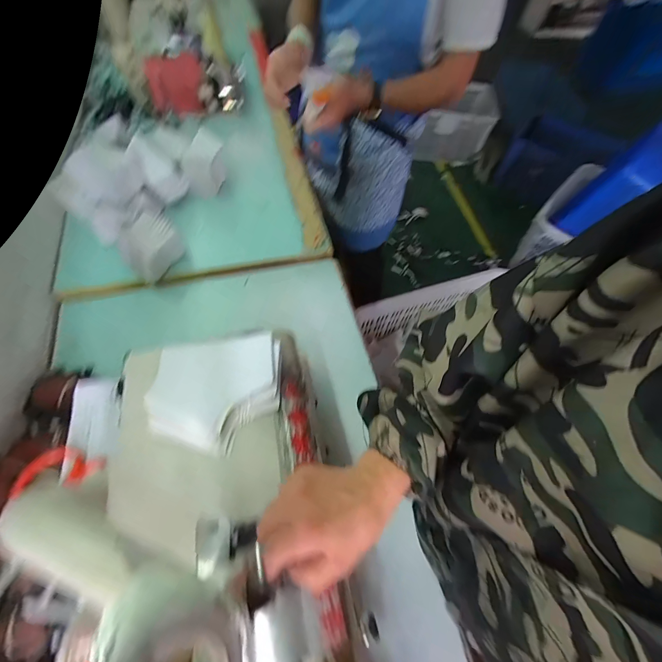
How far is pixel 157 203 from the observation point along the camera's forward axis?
68.2 centimetres

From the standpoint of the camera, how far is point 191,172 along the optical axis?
2.374ft

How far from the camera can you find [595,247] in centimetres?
20.1

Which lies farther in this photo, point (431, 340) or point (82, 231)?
point (82, 231)

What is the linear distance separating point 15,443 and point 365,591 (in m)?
0.513

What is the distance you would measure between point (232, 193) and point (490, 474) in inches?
29.32

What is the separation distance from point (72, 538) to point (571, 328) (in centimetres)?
37.7

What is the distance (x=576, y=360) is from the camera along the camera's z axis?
0.229 m

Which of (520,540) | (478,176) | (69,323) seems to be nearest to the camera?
(520,540)

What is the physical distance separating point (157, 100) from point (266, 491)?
39.52 inches

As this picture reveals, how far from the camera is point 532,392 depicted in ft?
0.838

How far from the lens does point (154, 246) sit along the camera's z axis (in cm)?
61.8

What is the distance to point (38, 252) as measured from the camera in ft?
2.000

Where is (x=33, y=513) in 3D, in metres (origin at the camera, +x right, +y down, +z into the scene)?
(-0.226, 0.139, 0.243)

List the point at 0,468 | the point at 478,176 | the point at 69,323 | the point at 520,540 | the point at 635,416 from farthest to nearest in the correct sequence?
1. the point at 478,176
2. the point at 69,323
3. the point at 0,468
4. the point at 520,540
5. the point at 635,416

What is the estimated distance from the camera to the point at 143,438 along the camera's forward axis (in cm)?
35.5

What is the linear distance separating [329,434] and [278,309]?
0.869ft

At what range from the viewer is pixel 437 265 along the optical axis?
176.1 centimetres

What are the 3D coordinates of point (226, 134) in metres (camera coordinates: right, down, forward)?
(-0.242, -0.457, 0.742)

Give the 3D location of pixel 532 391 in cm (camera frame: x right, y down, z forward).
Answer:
(16.1, 4.9, 25.5)

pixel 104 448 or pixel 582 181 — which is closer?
pixel 104 448

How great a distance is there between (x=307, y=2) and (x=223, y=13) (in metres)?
0.522

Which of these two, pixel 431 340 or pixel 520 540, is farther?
pixel 431 340
